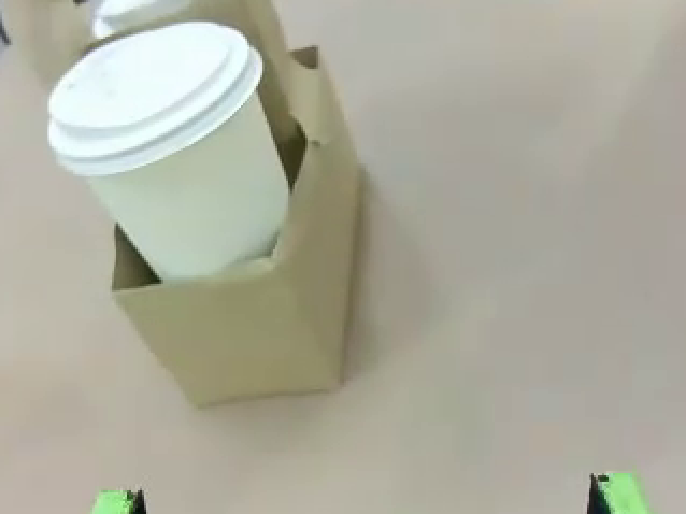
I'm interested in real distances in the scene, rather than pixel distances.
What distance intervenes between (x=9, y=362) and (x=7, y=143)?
0.301m

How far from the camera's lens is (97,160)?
0.289 m

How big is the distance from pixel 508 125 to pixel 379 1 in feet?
0.761

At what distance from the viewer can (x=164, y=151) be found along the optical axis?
28.8cm

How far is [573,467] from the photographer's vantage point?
0.314 metres

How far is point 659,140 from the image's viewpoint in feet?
1.437

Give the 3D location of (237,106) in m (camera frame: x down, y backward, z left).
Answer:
(-0.059, -0.300, 0.041)

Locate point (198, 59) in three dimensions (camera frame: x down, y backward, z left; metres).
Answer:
(-0.078, -0.299, 0.056)

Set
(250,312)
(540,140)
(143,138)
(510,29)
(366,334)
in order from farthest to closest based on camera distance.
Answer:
(510,29) > (540,140) > (366,334) > (250,312) > (143,138)

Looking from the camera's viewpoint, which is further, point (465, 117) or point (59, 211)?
point (59, 211)

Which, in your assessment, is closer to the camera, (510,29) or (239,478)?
(239,478)

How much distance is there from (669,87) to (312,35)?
30.3 centimetres

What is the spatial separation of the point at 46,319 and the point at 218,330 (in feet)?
0.616

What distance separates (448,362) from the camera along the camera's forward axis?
0.372m

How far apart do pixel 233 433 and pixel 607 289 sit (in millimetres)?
200

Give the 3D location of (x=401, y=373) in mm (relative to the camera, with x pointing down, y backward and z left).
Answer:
(56, -376, -28)

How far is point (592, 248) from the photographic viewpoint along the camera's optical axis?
1.296 feet

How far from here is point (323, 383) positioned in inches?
14.97

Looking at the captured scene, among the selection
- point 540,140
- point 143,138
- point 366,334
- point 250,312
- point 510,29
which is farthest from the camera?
point 510,29

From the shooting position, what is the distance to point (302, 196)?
0.359m

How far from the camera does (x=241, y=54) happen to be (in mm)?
301

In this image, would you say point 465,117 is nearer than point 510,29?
Yes

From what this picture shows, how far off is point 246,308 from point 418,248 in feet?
0.408
